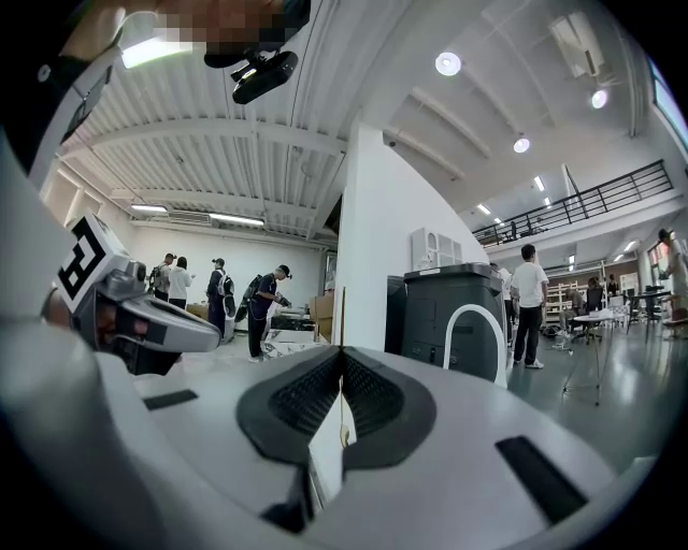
the spot at (286,182) camera distance ... 2.37m
the spot at (433,181) to the spot at (470,251) dist ... 3.31m
the spot at (433,181) depth ... 4.67m
larger camera distance the spot at (432,218) or the spot at (396,234) ... the spot at (432,218)
depth reading for the spot at (470,251) ... 2.72m
true distance the spot at (377,222) to the spot at (396,234) ... 1.27m
the spot at (421,198) depth ... 2.52m
camera range to the spot at (377,222) ... 1.01m
